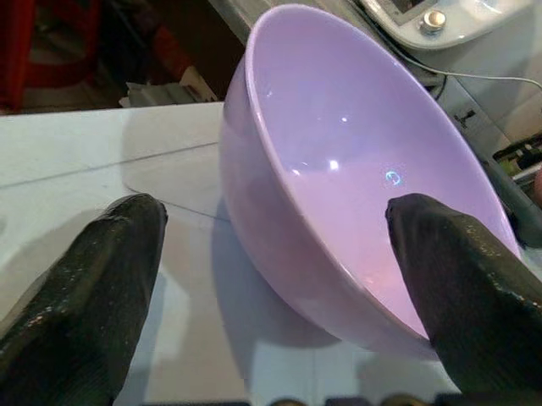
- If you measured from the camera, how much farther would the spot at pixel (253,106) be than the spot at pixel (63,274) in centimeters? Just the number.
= 3.2
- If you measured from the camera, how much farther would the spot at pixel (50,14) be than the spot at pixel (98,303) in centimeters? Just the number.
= 77.1
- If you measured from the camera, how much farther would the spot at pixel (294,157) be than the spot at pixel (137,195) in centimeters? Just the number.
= 9.7
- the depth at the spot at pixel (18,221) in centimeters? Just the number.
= 10.7
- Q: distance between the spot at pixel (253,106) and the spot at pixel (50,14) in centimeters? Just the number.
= 100.6
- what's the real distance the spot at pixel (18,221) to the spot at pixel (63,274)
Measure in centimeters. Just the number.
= 6.2
